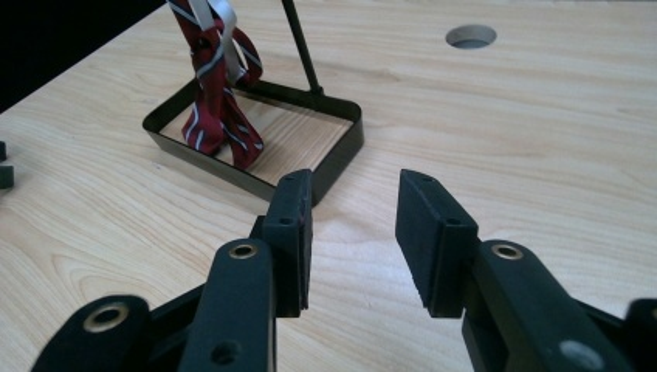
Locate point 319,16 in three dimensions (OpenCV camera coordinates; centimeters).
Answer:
(-1.1, -22.6, 44.8)

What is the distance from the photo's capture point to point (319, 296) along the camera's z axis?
206 mm

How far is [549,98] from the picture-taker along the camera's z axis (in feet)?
0.888

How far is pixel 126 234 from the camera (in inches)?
10.69

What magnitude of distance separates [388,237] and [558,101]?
182 mm

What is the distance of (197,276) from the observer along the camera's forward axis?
233 millimetres

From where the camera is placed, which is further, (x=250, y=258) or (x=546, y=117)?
(x=546, y=117)

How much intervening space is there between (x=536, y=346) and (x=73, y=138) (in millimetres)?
471

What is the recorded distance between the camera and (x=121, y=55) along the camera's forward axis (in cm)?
50.4

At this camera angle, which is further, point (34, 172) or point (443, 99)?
point (34, 172)

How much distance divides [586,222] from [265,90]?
0.905 feet

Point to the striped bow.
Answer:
[213,117]

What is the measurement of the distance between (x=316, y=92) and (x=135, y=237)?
0.622 ft

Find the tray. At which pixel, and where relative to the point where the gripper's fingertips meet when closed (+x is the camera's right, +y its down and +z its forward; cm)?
[341, 158], offset (0.2, -2.7, 14.2)

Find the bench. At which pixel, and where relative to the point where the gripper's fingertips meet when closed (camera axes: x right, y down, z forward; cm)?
(502,140), offset (12.3, -4.1, 14.1)

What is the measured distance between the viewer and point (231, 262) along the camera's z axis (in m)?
0.067

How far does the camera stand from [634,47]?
0.289m

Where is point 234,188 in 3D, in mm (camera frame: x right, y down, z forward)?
(-77, 2, 279)

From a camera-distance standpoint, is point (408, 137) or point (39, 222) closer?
point (408, 137)

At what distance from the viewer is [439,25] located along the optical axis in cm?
37.4
